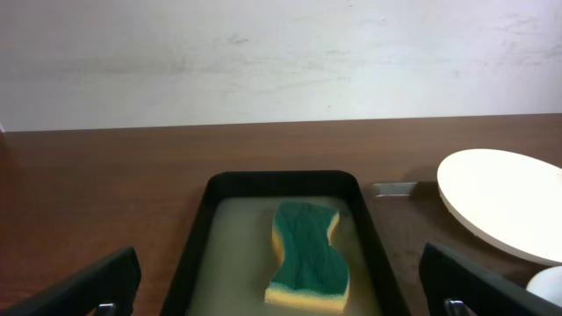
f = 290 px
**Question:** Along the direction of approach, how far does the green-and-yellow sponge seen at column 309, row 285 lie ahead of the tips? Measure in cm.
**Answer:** About 9.8 centimetres.

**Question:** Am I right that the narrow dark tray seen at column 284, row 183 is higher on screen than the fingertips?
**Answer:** Yes.

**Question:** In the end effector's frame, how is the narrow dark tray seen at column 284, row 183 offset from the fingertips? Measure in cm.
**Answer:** It's 0.3 centimetres to the right, 12.6 centimetres down and 25.7 centimetres forward in the gripper's frame.

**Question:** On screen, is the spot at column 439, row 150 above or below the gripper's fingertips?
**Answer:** In the picture, the spot at column 439, row 150 is above the gripper's fingertips.

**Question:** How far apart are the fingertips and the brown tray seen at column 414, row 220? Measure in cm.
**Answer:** I'd put it at 30.8 centimetres.

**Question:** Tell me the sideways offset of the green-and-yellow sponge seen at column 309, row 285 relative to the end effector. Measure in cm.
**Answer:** Just about 2.4 centimetres to the right.

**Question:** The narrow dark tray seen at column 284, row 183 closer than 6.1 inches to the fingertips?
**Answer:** No

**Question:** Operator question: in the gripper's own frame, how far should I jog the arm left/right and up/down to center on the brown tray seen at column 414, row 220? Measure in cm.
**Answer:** Aligning the claw with the brown tray seen at column 414, row 220 in the tool frame takes 16.5 centimetres to the right and 15.1 centimetres down.

